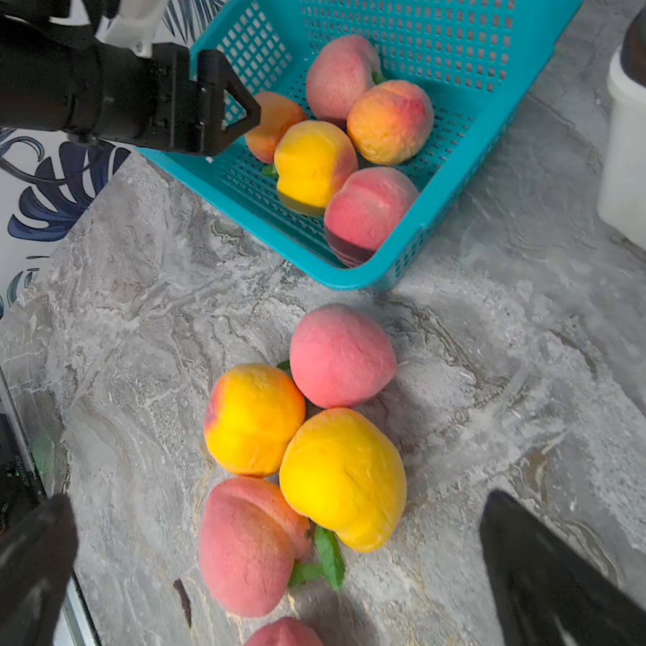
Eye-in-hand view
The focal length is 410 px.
<question>Say whether the pink peach near (253, 534) is left of the gripper. (Y/N)</question>
<answer>Y</answer>
<question>to reach the orange-yellow peach near (392, 115) do the jaws go right? (Y/N)</question>
<answer>Y</answer>
<question>How far does the camera sit from the pink peach near (253, 534)?</question>
<answer>262mm</answer>
<question>How far must the end effector move forward until its tips are level with the orange-yellow peach near (392, 115)?</question>
<answer>309mm</answer>
<question>The basket near (462, 23): lateral and vertical shift needed to align the TCP?</question>
<answer>149mm right / 116mm up</answer>
<question>How far is the basket near (462, 23) from me, looking through this camera?</question>
<answer>348mm</answer>
